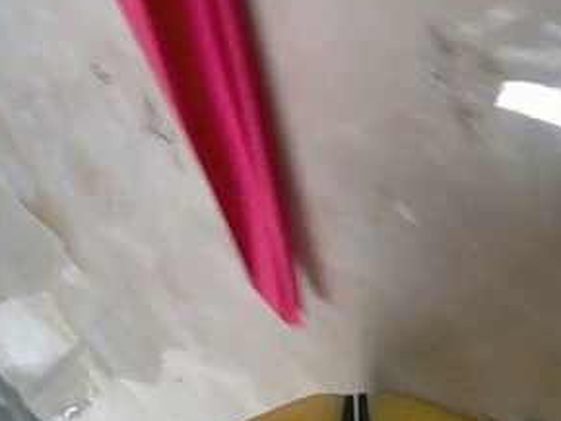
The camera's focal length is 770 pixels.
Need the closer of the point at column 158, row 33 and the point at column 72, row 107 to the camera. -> The point at column 158, row 33
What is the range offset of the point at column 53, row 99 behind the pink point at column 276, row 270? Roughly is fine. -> 4 cm
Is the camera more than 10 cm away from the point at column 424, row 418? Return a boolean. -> False
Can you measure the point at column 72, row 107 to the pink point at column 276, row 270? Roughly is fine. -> 5 cm
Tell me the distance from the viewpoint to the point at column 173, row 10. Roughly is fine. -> 9 cm
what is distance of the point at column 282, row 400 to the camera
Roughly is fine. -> 11 cm
